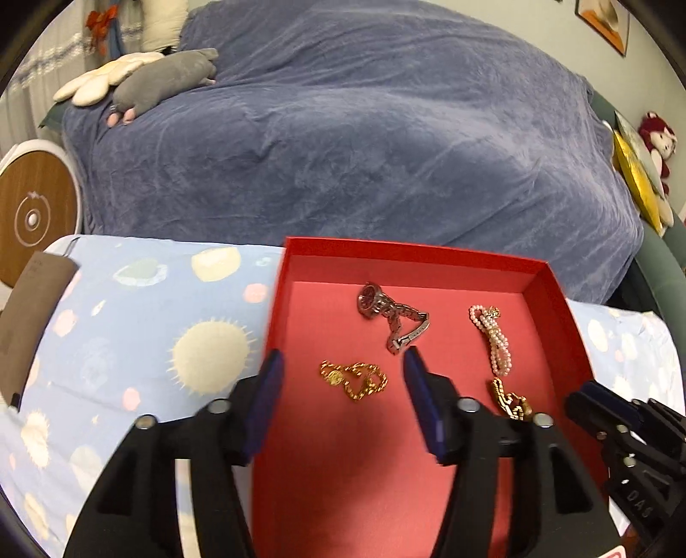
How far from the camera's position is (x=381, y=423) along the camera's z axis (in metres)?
0.158

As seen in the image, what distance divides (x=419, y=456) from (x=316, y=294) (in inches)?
5.71

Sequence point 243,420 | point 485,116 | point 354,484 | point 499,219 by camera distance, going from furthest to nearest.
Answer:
point 485,116
point 499,219
point 354,484
point 243,420

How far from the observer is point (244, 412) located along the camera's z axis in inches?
2.92

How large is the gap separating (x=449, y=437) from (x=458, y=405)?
0.038 feet

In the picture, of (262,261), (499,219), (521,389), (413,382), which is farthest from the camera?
(499,219)

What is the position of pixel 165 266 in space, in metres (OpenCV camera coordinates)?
(-0.173, -0.021, 0.214)

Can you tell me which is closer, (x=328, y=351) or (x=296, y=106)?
(x=328, y=351)

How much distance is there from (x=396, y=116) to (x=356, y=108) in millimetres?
97

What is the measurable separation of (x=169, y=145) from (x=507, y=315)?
804 mm

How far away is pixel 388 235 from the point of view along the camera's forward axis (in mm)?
646

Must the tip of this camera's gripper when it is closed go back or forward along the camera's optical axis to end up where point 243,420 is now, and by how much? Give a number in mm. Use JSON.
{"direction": "back", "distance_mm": 59}

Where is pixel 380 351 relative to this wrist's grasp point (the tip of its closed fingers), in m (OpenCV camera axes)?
(0.027, 0.011, 0.060)

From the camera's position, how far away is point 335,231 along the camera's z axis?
66.0 centimetres

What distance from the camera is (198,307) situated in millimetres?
195

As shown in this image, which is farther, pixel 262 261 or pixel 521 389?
pixel 262 261

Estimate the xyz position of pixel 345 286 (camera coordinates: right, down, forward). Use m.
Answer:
(0.001, -0.001, 0.220)

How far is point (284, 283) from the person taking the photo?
182 millimetres

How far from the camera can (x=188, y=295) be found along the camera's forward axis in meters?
0.201

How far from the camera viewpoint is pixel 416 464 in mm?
142

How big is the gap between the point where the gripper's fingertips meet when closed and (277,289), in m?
0.059

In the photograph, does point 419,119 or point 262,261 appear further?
point 419,119

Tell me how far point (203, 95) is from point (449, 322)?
90.2cm

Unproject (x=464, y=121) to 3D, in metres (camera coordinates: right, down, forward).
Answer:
(0.335, -0.469, 0.583)

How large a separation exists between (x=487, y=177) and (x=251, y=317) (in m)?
0.613

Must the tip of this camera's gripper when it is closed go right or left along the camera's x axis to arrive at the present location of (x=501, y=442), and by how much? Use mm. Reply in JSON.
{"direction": "right", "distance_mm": 49}

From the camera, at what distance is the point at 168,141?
0.513 metres
